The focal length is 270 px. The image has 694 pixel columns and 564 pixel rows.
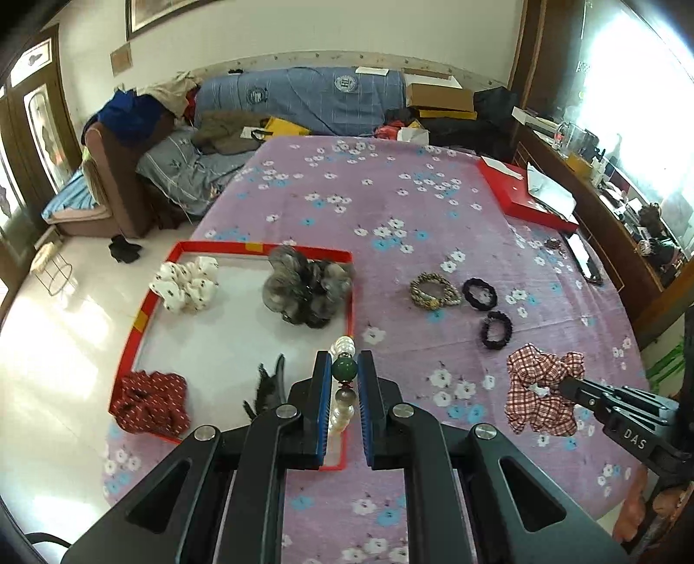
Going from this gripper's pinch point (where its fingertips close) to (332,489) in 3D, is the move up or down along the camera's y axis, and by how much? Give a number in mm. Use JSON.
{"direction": "down", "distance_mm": 157}

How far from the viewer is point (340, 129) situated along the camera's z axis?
1.421 metres

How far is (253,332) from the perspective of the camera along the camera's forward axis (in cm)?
29.5

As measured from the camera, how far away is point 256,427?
0.228 feet

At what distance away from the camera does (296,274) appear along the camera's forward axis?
0.293m

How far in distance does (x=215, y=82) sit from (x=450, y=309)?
206.3 centimetres

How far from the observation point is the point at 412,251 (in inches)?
15.90

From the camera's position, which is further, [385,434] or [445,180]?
[445,180]

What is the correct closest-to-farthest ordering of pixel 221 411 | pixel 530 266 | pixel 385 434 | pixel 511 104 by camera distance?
pixel 385 434, pixel 221 411, pixel 530 266, pixel 511 104

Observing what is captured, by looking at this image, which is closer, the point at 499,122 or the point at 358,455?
the point at 358,455

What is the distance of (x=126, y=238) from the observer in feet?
4.791

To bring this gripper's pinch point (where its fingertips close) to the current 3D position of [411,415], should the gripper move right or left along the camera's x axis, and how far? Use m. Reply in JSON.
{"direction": "right", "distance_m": 0.021}

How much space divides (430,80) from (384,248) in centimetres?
147.0

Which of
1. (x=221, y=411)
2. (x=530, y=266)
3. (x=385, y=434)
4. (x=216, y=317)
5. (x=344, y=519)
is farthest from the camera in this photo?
(x=530, y=266)

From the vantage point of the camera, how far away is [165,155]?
120.8 cm

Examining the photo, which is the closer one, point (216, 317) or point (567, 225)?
point (216, 317)

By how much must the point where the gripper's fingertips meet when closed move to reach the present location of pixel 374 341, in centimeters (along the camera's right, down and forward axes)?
(3.4, 2.6, 17.8)

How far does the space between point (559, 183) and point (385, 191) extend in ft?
2.532

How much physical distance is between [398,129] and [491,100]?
2.202 ft

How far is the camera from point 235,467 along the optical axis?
6.3 centimetres

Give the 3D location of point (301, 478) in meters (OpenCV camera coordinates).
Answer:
(-0.042, 0.182, 0.209)

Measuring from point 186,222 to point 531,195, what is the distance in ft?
6.285

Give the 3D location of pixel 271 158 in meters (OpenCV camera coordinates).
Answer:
(-0.179, -0.318, 0.571)

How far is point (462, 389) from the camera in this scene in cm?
27.4

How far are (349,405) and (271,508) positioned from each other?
8.5cm

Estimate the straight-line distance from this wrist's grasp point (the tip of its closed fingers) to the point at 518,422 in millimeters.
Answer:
158

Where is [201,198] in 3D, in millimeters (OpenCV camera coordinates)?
(-798, -508, 1258)
